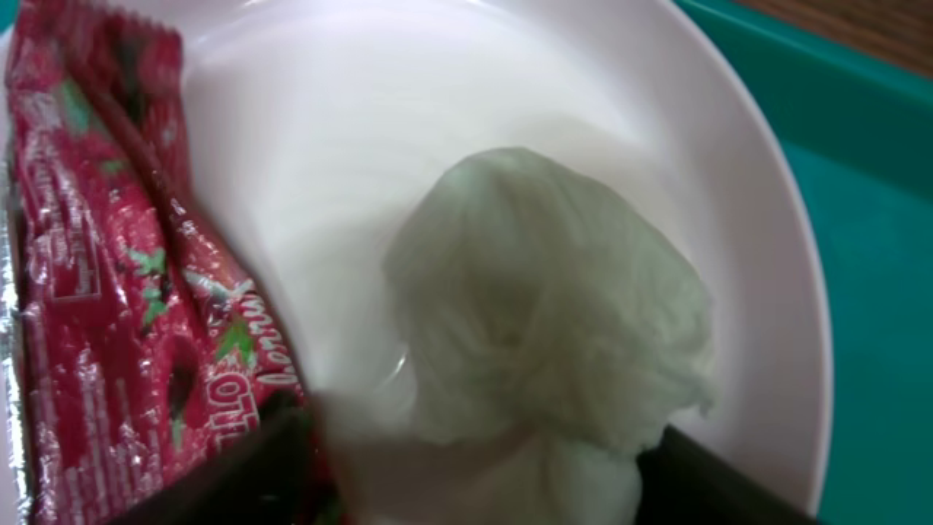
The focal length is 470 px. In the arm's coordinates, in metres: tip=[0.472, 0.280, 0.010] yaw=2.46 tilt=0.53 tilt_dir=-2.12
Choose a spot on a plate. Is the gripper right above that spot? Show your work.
Plate: at (352, 92)
Where the gripper would land: (461, 434)
Offset right in the picture ≈ -0.025 m
Offset up in the picture ≈ 0.074 m
Picture right, in the arm's axes = (cos(yaw), sin(yaw)) = (cos(2.46), sin(2.46)) = (-0.777, 0.630)
Picture up, in the arm's axes = (-sin(yaw), cos(yaw)) = (-0.630, -0.777)
Move = offset right × picture right + offset up × picture up = -0.025 × (-0.777, 0.630) + 0.074 × (-0.630, -0.777) = (-0.027, -0.073) m
Target = tip + move = (0.472, 0.280) + (-0.027, -0.073) = (0.445, 0.207) m
Distance to move = √((-0.027)² + (-0.073)²) = 0.078 m
Lined up (within 0.02 m)? 0.078 ≥ 0.02, so no
